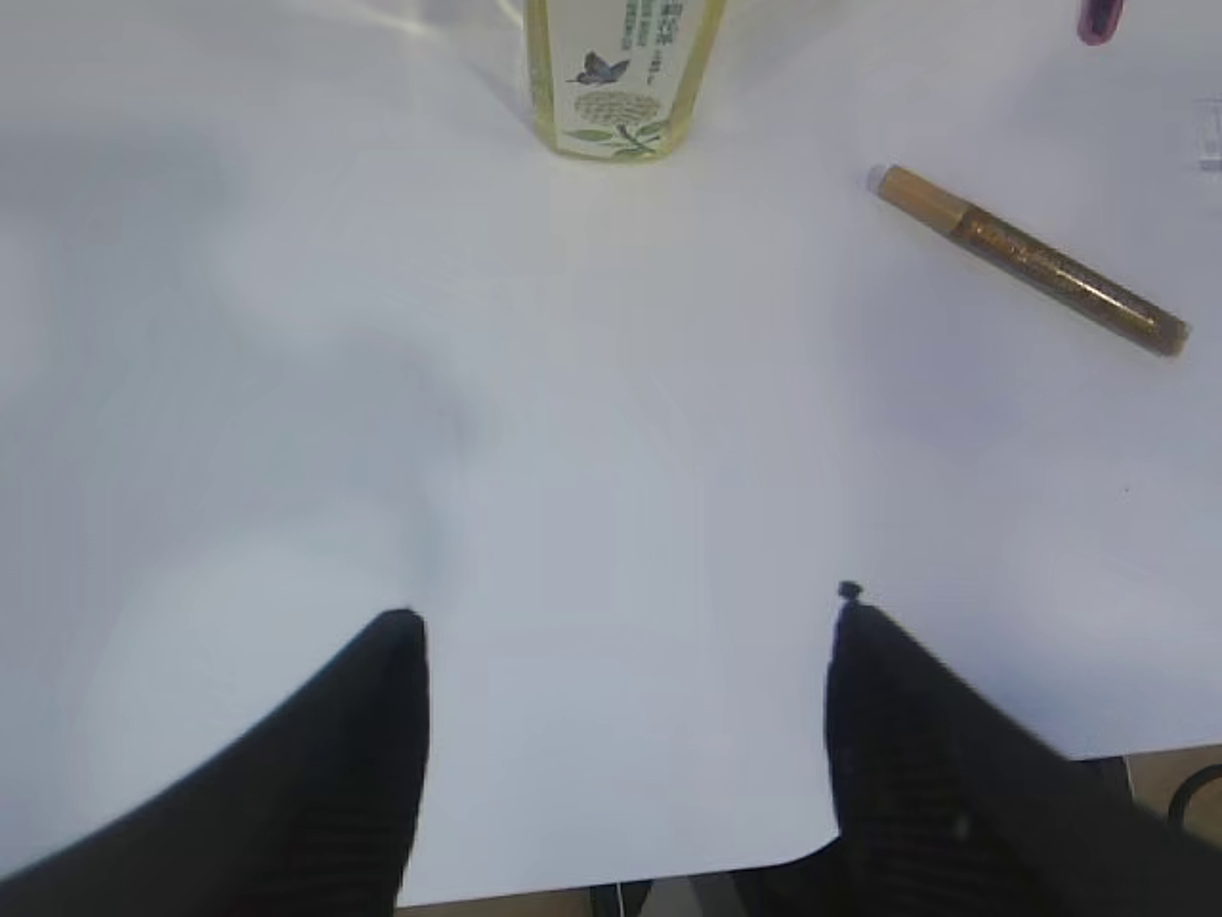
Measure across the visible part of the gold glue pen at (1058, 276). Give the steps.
Physical size ~ 13.4 cm
Endpoints: (872, 172), (1183, 346)
Size in the image = sqrt((1183 - 872)**2 + (346 - 172)**2) = 356 px
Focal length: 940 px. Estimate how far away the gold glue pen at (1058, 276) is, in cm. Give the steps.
Depth = focal length * physical size / size in the image = 940 * 13.4 / 356 = 35.4 cm
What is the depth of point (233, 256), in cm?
35.1
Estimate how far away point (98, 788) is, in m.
0.327
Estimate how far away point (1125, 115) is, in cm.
37.8
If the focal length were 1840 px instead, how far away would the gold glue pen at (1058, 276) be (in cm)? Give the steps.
Depth = focal length * physical size / size in the image = 1840 * 13.4 / 356 = 69.3 cm
